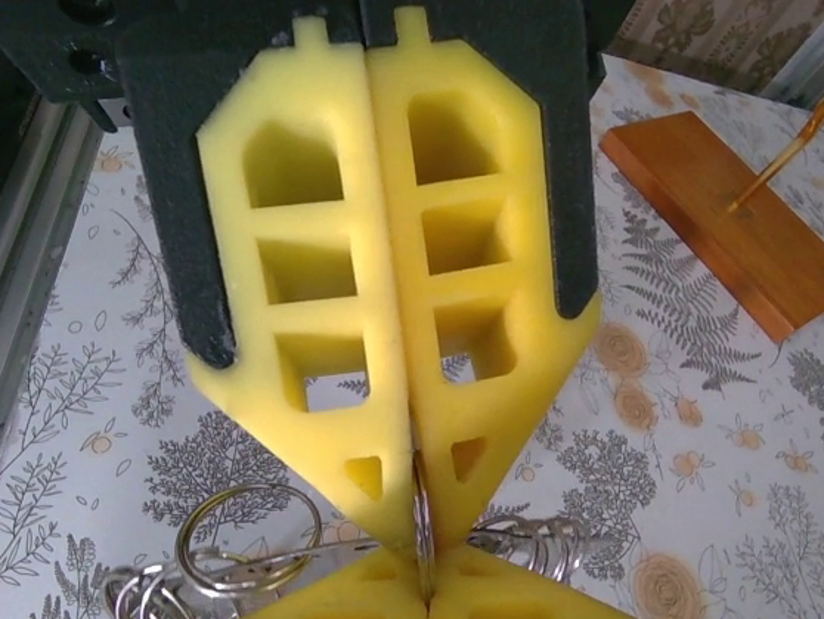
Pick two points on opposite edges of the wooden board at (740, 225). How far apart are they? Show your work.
Actual size ≈ 20.8 cm
Edge pixels: (647, 121), (820, 313)
Apparent size = √((820 - 647)² + (313 - 121)²) = 258 px
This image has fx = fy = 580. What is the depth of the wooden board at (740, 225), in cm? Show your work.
Depth = focal length · actual size / apparent size = 580 · 20.8 / 258 = 46.8 cm
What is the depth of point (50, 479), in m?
0.236
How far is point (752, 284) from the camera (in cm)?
41.7
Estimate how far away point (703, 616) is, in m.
0.289
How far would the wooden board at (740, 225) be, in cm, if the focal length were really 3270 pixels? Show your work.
Depth = focal length · actual size / apparent size = 3270 · 20.8 / 258 = 263.6 cm
